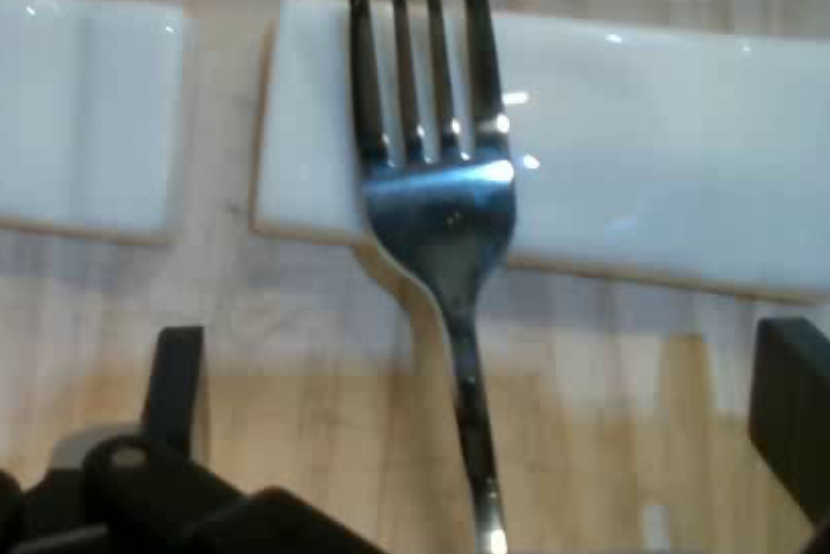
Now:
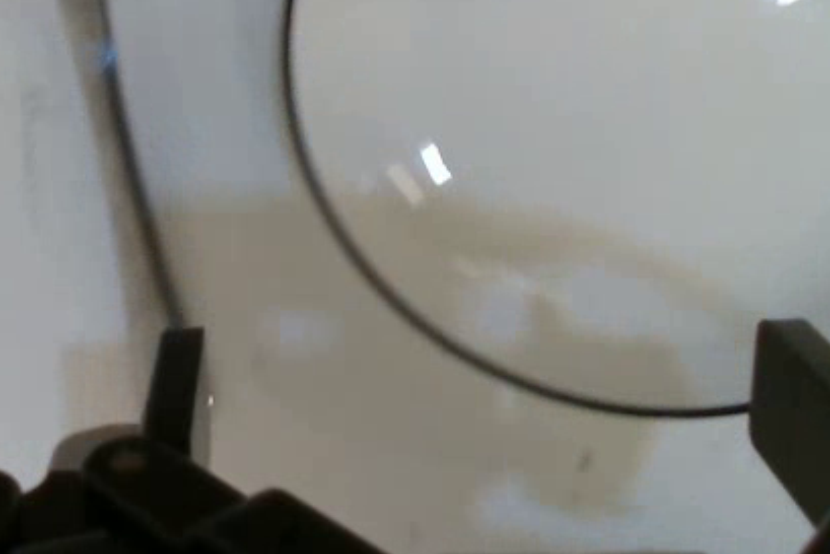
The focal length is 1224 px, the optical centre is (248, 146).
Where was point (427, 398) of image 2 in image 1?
out of view
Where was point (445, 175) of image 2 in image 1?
out of view
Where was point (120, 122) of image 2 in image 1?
out of view
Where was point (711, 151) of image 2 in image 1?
out of view
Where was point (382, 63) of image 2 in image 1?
out of view
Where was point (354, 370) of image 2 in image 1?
out of view
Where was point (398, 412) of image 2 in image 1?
out of view
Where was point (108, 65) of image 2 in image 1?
out of view
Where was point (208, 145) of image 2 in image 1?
out of view
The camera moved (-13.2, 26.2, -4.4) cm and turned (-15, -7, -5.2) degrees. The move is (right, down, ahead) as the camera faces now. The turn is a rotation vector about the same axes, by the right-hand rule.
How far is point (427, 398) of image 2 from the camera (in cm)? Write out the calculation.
In image 1: out of view, so can't triangulate
Depth by eye ≈ 34.9 cm
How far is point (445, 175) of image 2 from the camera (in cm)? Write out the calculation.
In image 1: out of view, so can't triangulate
Depth by eye ≈ 34.0 cm
